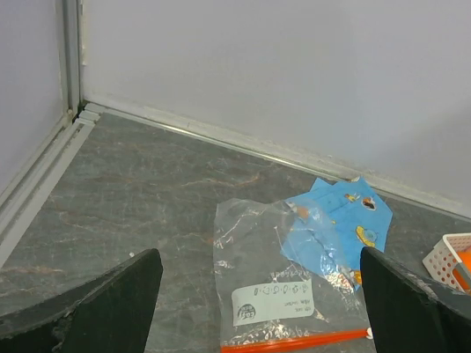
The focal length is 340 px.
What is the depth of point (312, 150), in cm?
82.7
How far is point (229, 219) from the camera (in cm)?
56.1
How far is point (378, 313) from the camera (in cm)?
12.5
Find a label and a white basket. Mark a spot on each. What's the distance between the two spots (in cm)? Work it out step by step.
Label: at (287, 299), depth: about 50.5 cm
White basket: at (441, 260), depth: about 67.9 cm
Difference in the image plane: about 32.0 cm
Depth difference = 67.9 - 50.5 = 17.4 cm
Total distance = sqrt(difference in the image plane^2 + depth difference^2) = sqrt(32.0^2 + 17.4^2) = 36.4 cm
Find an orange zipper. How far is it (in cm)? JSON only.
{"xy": [285, 345], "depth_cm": 47.6}
